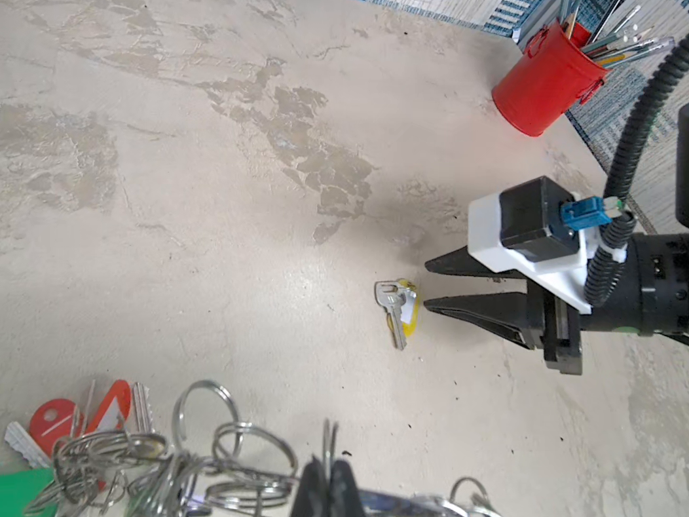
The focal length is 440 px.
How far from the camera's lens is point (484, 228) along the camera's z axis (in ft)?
0.772

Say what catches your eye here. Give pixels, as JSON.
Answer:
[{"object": "keyring", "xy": [198, 481]}]

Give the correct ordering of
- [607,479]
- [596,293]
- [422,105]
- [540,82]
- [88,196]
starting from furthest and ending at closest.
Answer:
[540,82], [422,105], [607,479], [88,196], [596,293]

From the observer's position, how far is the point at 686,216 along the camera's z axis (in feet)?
0.827

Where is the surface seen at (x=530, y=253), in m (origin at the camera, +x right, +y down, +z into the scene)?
(0.095, -0.004, 0.231)

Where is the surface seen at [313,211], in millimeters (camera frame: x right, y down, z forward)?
(-27, -38, 364)

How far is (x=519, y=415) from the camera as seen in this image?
36.9 centimetres

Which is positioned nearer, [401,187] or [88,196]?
[88,196]

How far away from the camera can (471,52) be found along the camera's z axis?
67.0 centimetres

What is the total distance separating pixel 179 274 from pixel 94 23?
0.745 ft

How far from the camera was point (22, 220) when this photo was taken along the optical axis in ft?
0.830

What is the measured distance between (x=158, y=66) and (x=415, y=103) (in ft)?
0.963

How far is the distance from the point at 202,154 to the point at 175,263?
0.308 feet

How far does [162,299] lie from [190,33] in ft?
0.833

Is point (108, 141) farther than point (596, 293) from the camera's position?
Yes

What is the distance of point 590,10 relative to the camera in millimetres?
733

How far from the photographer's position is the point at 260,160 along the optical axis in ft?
1.189

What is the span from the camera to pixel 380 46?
1.790 ft
